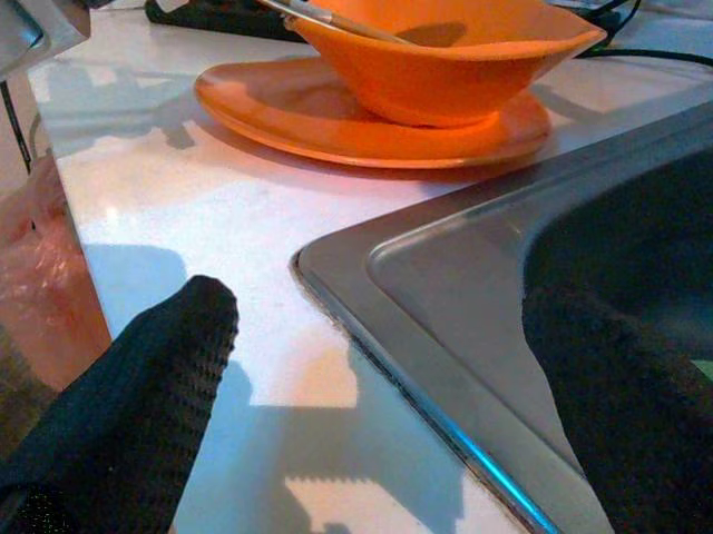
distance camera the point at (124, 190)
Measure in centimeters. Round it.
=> ~23 cm
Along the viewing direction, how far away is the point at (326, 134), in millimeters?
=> ~272 mm
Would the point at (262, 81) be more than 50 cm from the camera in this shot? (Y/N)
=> N
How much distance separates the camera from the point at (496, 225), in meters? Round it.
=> ~0.21 m
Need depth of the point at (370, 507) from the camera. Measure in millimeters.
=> ~110 mm
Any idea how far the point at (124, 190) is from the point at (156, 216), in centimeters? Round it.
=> ~3 cm
